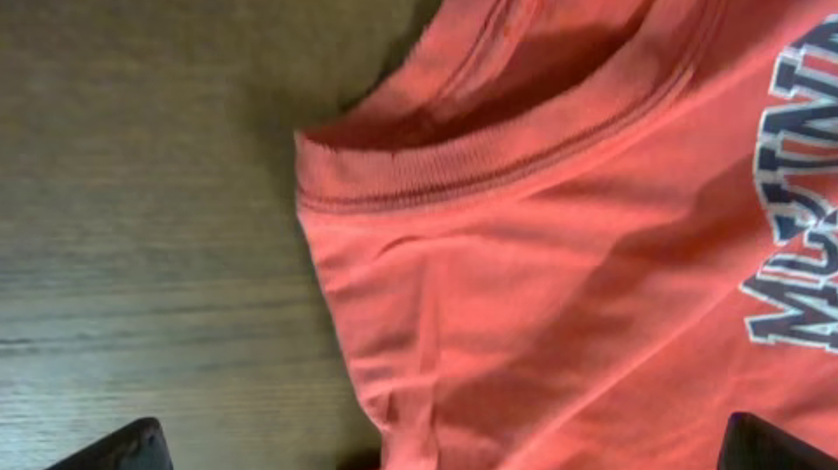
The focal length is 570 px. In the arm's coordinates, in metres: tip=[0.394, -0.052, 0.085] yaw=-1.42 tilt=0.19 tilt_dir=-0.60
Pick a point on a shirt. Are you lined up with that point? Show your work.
Shirt: at (655, 194)
Where the gripper would land: (409, 266)
Error right in the picture: about 0.082 m
Error up in the picture: about 0.020 m
Picture right, in the arm's axes = (cos(yaw), sin(yaw)) = (cos(-1.42), sin(-1.42)) = (0.150, -0.989)
Picture up, in the arm's axes = (-sin(yaw), cos(yaw)) = (0.989, 0.150)
Move = error right * picture right + error up * picture up = 0.082 * (0.150, -0.989) + 0.020 * (0.989, 0.150) = (0.032, -0.078) m
Target = tip + move = (0.394, -0.052) + (0.032, -0.078) = (0.426, -0.130) m
Distance to move = sqrt(0.032^2 + (-0.078)^2) = 0.084 m
Lined up (within 0.02 m)? 0.084 >= 0.02, so no
